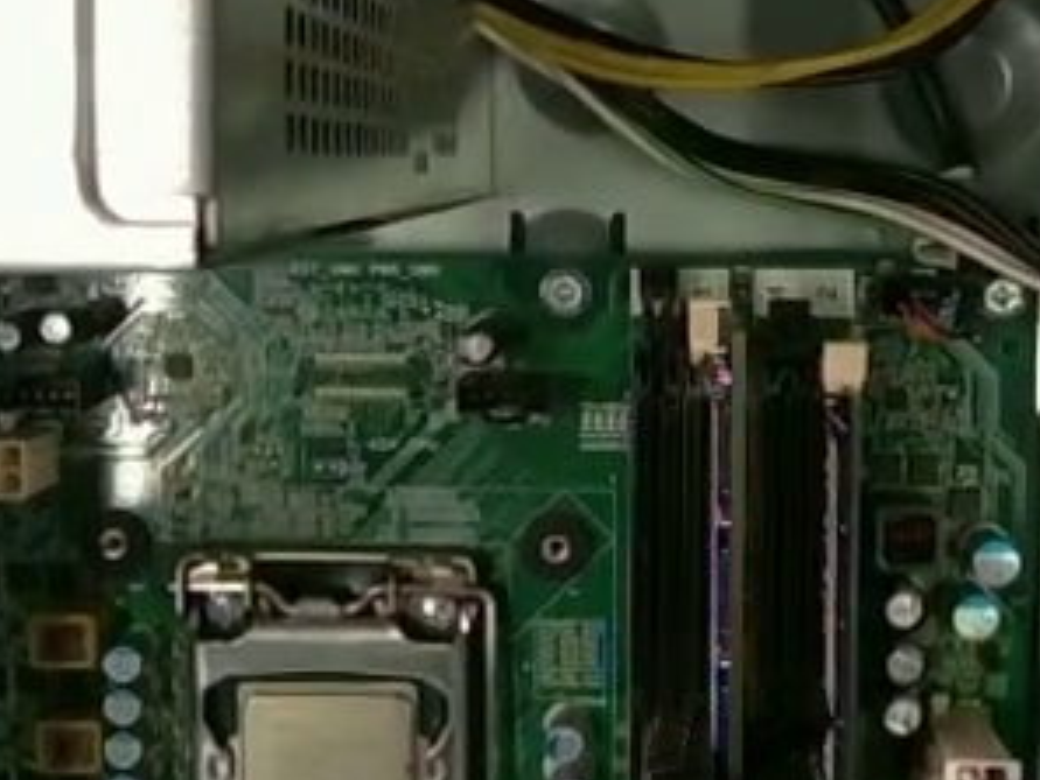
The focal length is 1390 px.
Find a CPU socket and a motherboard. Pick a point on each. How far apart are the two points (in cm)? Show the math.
CPU socket: at (348, 666), depth ~ 22.9 cm
Motherboard: at (92, 617), depth ~ 23.1 cm
Gap across the image ~ 4.4 cm
Depth gap = 23.1 - 22.9 = 0.2 cm
Distance = sqrt(gap across the image**2 + depth gap**2) = sqrt(4.4**2 + 0.2**2) = 4.4 cm
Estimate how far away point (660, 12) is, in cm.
23.9
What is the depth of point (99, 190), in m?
0.089
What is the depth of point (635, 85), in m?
0.220
